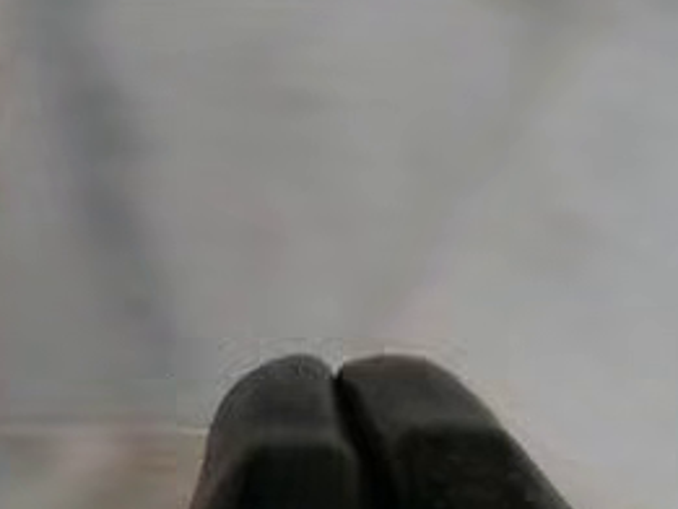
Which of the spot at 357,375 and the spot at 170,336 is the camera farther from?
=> For the spot at 357,375 versus the spot at 170,336, the deeper object is the spot at 170,336.
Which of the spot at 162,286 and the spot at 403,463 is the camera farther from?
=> For the spot at 162,286 versus the spot at 403,463, the deeper object is the spot at 162,286.
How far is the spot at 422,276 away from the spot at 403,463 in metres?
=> Straight-line distance, the spot at 422,276 to the spot at 403,463: 0.598 m.
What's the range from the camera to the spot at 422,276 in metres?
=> The distance from the camera to the spot at 422,276 is 0.667 m.
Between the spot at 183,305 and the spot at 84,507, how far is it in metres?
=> Taking depth into account, the spot at 84,507 and the spot at 183,305 are 0.142 m apart.
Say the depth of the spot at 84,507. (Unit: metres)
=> Measured from the camera, the spot at 84,507 is 0.623 m away.
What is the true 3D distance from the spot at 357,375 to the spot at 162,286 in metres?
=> The segment joining the spot at 357,375 and the spot at 162,286 has a length of 0.600 m.
